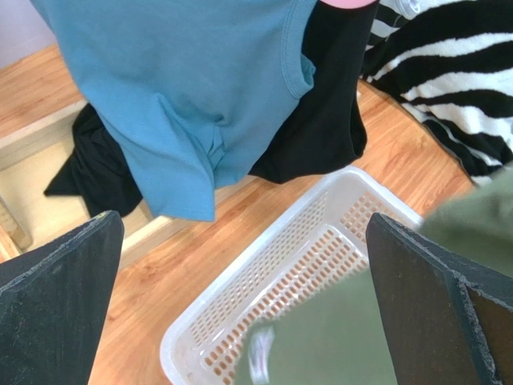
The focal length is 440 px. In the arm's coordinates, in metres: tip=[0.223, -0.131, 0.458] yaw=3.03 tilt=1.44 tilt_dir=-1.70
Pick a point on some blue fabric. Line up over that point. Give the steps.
Blue fabric: at (175, 22)
Where the gripper would land: (203, 377)
Offset right in the picture ≈ -0.053 m
Offset up in the picture ≈ 0.289 m
Picture right, in the arm's axes = (cos(yaw), sin(yaw)) = (cos(3.03), sin(3.03)) = (-0.994, 0.111)
Picture up, in the arm's axes = (-sin(yaw), cos(yaw)) = (-0.111, -0.994)
Move = offset right × picture right + offset up × picture up = -0.053 × (-0.994, 0.111) + 0.289 × (-0.111, -0.994) = (0.021, -0.293) m
New position = tip + move = (0.223, -0.131) + (0.021, -0.293) = (0.244, -0.424) m
Length of the move = √(0.021² + (-0.293)²) = 0.294 m
Lined up already (within 0.02 m)? 0.294 ≥ 0.02, so no
